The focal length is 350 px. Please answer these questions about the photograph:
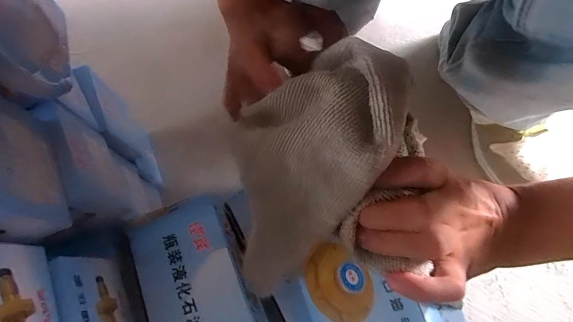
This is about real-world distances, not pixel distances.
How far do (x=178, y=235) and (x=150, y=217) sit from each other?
2.7 cm

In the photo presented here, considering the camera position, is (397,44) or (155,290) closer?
(155,290)

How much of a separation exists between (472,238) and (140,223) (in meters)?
0.242

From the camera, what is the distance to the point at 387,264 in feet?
0.646

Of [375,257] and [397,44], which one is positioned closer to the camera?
[375,257]

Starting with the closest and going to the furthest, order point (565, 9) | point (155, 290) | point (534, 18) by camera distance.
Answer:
point (565, 9) < point (534, 18) < point (155, 290)

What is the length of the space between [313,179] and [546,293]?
38.7 cm

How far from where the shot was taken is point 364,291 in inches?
8.41

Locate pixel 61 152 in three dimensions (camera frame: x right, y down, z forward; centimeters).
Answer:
(-14.5, -0.5, 22.8)

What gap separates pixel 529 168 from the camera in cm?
40.5

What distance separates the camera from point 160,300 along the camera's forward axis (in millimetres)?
269

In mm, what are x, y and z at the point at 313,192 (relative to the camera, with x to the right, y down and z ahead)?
(15, 18, 199)

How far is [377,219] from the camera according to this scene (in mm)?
189

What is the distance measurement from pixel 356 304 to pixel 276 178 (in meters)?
0.092

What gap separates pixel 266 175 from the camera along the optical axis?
0.723 feet

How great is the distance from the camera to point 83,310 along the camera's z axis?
0.210 meters

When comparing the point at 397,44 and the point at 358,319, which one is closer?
the point at 358,319

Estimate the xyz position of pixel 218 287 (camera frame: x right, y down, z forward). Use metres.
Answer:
(-0.052, 0.097, 0.272)

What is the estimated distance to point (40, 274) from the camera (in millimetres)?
193

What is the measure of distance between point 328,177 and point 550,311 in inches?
15.14

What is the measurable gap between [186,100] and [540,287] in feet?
1.642

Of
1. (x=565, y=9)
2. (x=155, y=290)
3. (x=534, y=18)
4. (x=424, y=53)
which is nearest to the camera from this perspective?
(x=565, y=9)

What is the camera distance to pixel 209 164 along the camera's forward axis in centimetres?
43.2
